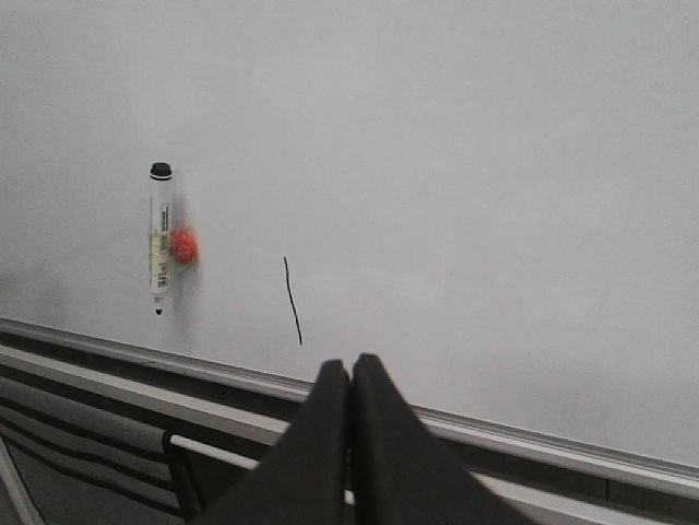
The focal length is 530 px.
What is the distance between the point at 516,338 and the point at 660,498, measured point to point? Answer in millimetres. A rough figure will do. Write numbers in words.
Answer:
One hundred twenty-five millimetres.
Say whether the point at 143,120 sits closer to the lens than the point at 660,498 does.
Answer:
No.
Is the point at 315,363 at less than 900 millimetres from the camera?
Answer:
Yes.
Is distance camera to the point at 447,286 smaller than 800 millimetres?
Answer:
Yes.
